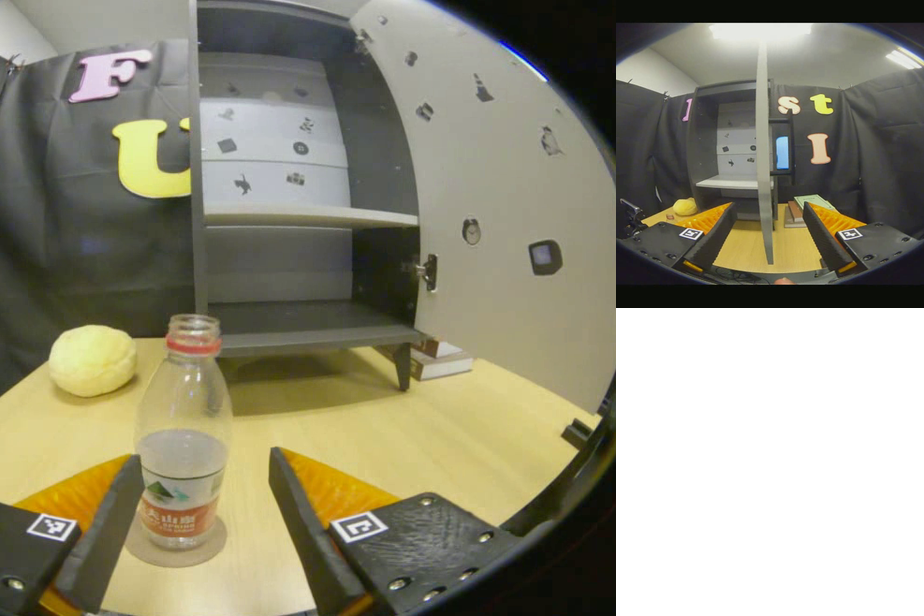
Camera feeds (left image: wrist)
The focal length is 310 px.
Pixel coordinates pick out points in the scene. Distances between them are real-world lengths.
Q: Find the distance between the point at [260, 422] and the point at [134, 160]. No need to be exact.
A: approx 839 millimeters
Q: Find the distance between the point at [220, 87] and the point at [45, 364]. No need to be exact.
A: approx 978 millimeters
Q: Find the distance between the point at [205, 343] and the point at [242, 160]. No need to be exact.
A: approx 663 millimeters
